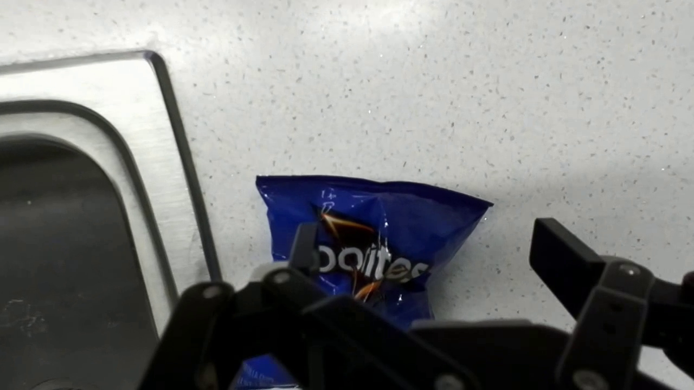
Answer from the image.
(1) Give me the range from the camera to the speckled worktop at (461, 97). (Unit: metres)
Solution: 0.255 metres, roughly.
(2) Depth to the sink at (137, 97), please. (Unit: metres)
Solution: The depth is 0.237 metres.
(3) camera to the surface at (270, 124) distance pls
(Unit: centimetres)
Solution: About 24.8 centimetres.
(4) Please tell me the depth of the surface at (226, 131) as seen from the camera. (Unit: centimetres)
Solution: Somewhere near 24.6 centimetres.
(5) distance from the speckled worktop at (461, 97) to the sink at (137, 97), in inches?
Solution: Looks like 7.8 inches.
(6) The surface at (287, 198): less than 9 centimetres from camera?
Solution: No.
